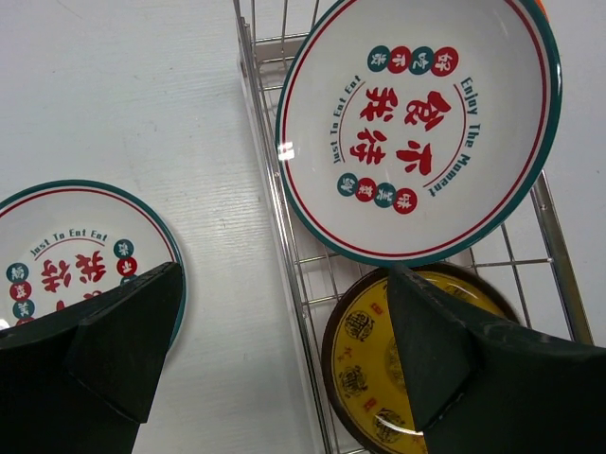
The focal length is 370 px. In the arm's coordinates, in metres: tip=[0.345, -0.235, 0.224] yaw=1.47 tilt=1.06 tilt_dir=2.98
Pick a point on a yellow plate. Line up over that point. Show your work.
Yellow plate: pixel (365, 383)
Spot straight below the gripper: (266, 285)
Error right in the image ≈ 0.074 m
Error up in the image ≈ -0.075 m
Image right, in the arm's axes = (cos(yaw), sin(yaw)) = (cos(1.47), sin(1.47)) = (0.101, 0.995)
Image up, in the arm's axes = (-sin(yaw), cos(yaw)) = (-0.995, 0.101)
Move = error right × image right + error up × image up = 0.074 × (0.101, 0.995) + (-0.075) × (-0.995, 0.101) = (0.082, 0.066) m
New position = tip + move = (0.345, -0.235) + (0.082, 0.066) = (0.427, -0.169) m
Distance to move = √(0.082² + 0.066²) = 0.105 m
Lined up already (within 0.02 m)? 0.105 ≥ 0.02, so no
